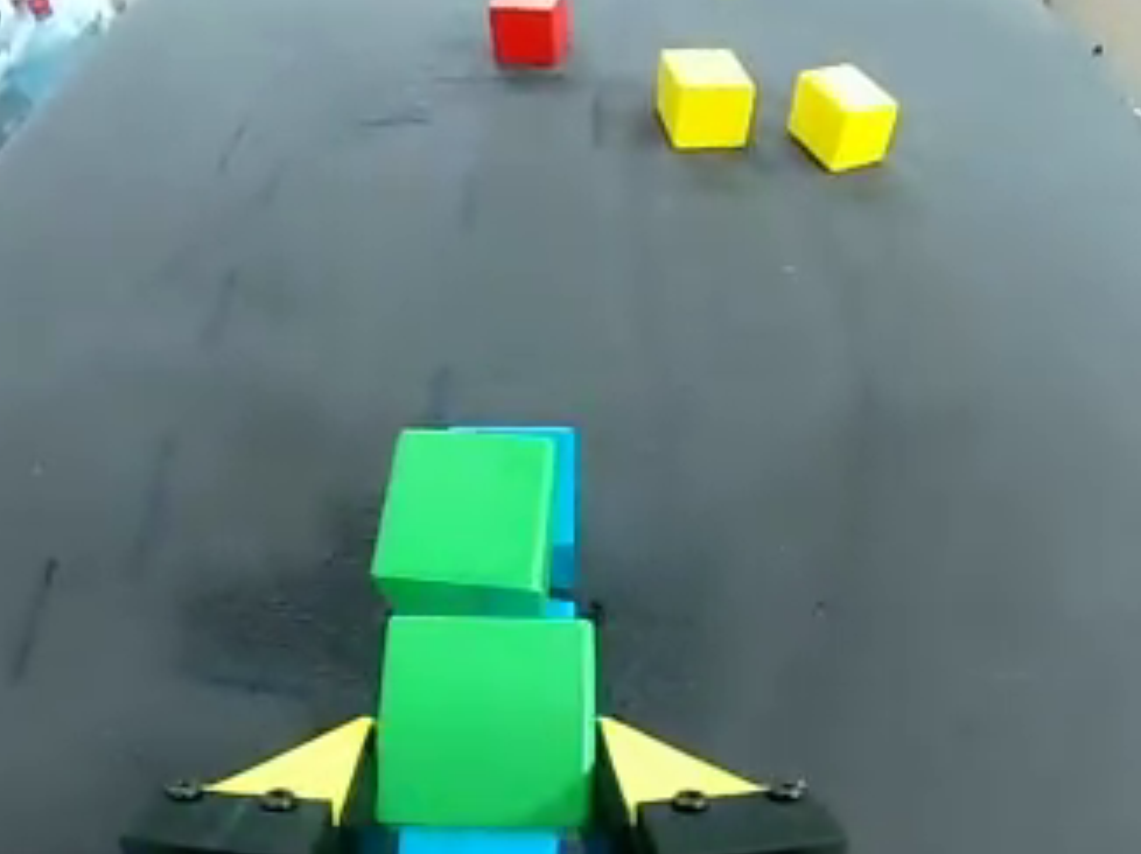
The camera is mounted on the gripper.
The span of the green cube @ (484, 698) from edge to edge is 3.0 cm.
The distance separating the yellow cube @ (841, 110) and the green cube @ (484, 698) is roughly 24.8 cm.
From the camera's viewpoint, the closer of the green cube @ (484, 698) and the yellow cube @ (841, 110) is the green cube.
